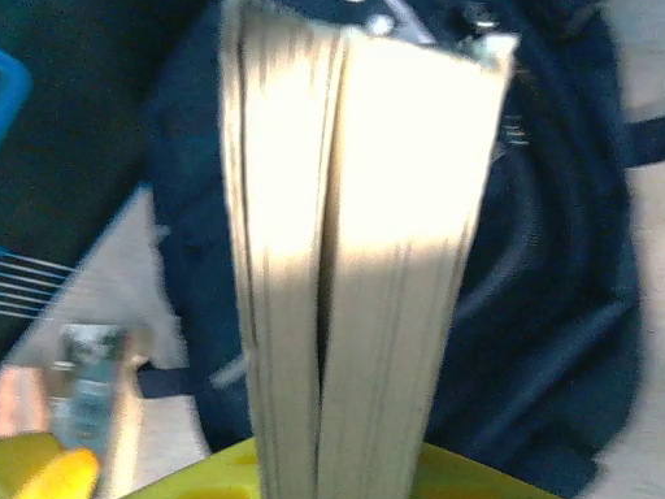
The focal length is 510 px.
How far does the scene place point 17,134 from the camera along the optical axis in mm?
504

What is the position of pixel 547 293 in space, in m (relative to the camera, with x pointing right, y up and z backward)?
(0.096, -0.020, -0.227)

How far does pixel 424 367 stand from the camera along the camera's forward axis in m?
0.053

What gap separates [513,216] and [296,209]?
205 millimetres

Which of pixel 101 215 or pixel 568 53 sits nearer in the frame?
pixel 568 53

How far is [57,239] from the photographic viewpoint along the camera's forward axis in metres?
0.616

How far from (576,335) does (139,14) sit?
1.473 ft

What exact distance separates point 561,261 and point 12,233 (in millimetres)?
595

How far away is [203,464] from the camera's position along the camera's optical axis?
76 millimetres

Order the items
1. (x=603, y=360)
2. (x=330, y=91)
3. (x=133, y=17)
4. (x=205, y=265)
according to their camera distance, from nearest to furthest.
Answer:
(x=330, y=91), (x=603, y=360), (x=205, y=265), (x=133, y=17)

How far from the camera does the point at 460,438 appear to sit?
22.4 cm

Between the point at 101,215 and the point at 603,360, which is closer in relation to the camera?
the point at 603,360

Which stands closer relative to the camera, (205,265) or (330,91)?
(330,91)

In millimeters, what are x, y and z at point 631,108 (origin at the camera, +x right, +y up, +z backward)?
(154, 72, -265)

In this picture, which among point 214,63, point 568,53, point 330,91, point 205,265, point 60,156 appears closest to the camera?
point 330,91

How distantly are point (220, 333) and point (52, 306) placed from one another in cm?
44.5

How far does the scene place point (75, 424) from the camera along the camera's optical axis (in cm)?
53.5

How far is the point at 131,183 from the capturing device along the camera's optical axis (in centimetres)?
59.6

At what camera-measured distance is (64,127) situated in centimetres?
51.6

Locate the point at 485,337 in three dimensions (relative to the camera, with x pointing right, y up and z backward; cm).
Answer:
(6.9, -4.0, -22.9)

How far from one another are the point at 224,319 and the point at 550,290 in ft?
0.652

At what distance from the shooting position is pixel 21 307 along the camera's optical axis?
0.674 m
